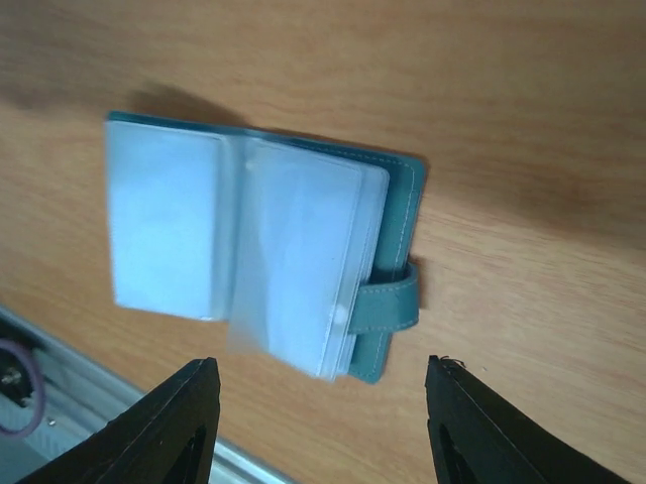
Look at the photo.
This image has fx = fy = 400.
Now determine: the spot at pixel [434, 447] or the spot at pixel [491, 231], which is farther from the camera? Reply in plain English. From the camera's viewpoint, the farther of the spot at pixel [434, 447] and the spot at pixel [491, 231] is the spot at pixel [491, 231].
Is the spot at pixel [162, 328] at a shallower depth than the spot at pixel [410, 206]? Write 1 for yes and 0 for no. 0
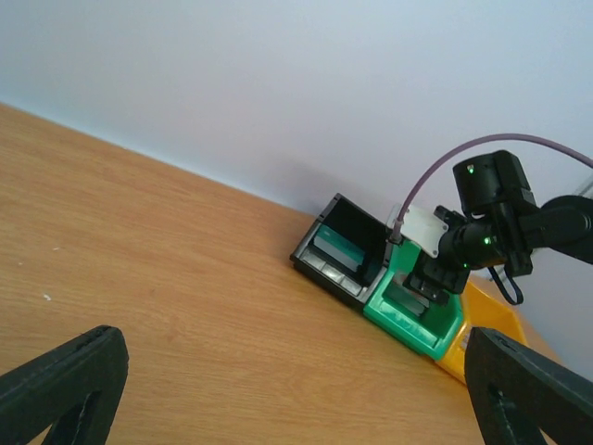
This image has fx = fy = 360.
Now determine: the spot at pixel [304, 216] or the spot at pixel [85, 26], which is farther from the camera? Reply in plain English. From the camera's viewpoint, the farther of the spot at pixel [304, 216] and the spot at pixel [85, 26] is the spot at pixel [304, 216].
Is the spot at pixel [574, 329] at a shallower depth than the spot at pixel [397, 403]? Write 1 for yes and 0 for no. 0
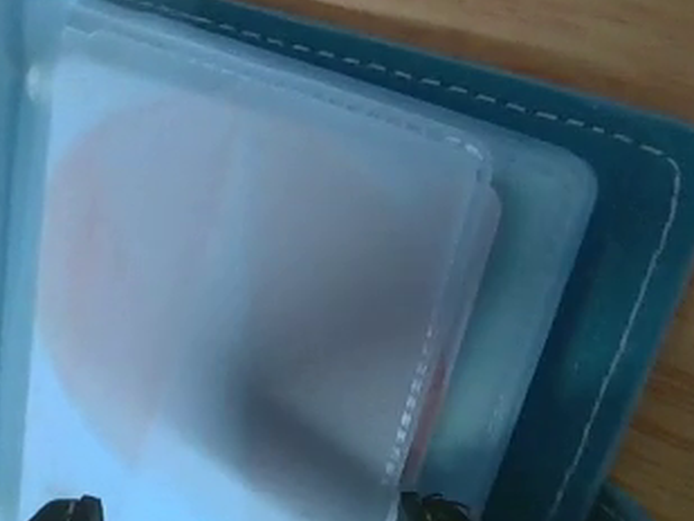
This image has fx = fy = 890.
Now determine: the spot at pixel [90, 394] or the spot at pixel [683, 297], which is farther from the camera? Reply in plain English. From the camera's viewpoint, the farther of the spot at pixel [90, 394] and the spot at pixel [683, 297] is the spot at pixel [90, 394].
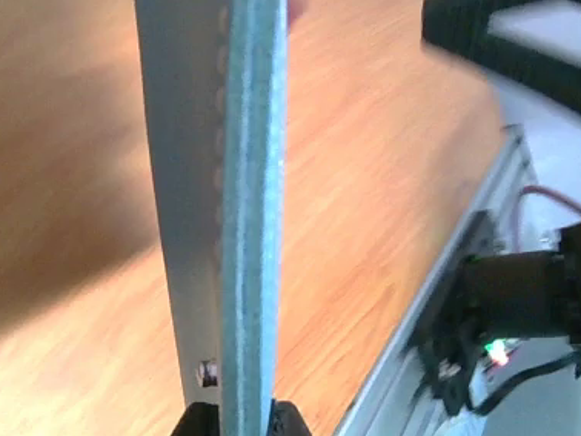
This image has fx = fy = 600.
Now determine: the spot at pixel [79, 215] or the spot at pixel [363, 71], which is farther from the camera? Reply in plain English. From the camera's viewpoint, the farther of the spot at pixel [79, 215] and the spot at pixel [363, 71] is the spot at pixel [363, 71].
